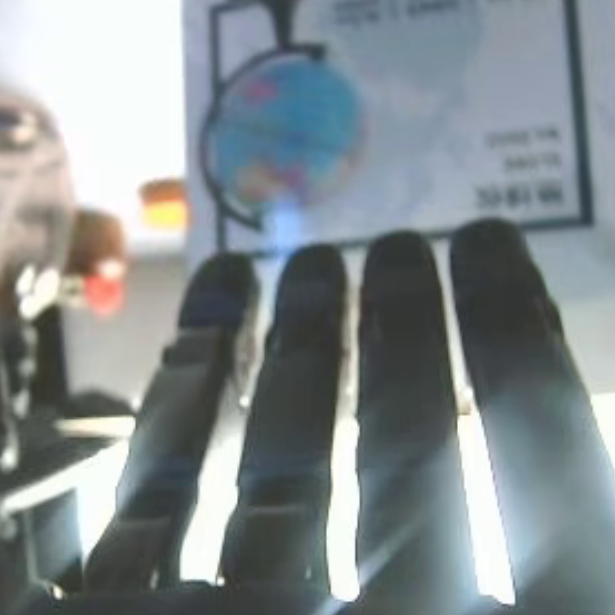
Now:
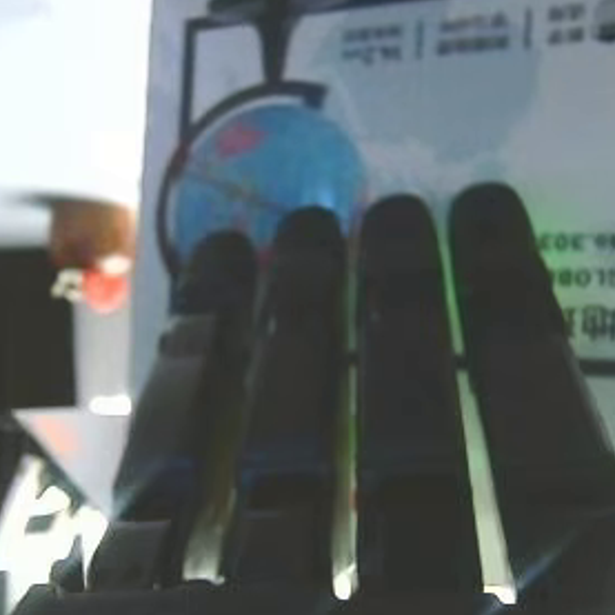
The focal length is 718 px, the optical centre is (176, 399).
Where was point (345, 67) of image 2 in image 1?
[339, 30]
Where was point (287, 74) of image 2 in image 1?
[294, 39]
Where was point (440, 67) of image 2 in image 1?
[411, 24]
